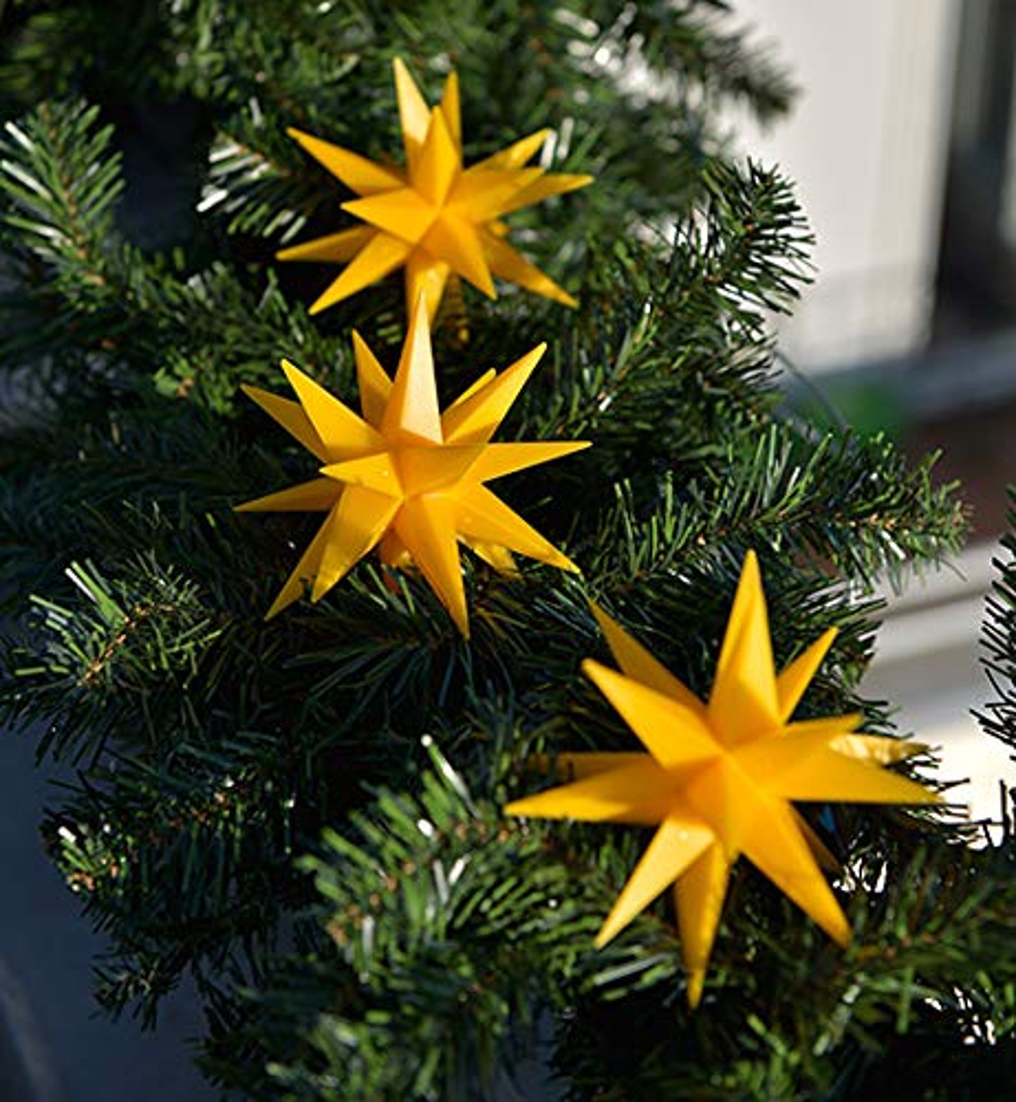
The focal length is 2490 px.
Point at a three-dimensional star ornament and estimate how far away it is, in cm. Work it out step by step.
Location: (721, 779)
Edge pixels: (598, 946), (831, 633)
Size in the image = sqrt((831 - 598)^2 + (946 - 633)^2) = 390 px
Physical size ≈ 10.0 cm
Distance = focal length * physical size / size in the image = 2490 * 10.0 / 390 = 63.8 cm
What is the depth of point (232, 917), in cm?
71.3
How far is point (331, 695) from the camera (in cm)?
73.9
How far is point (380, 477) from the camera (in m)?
0.715
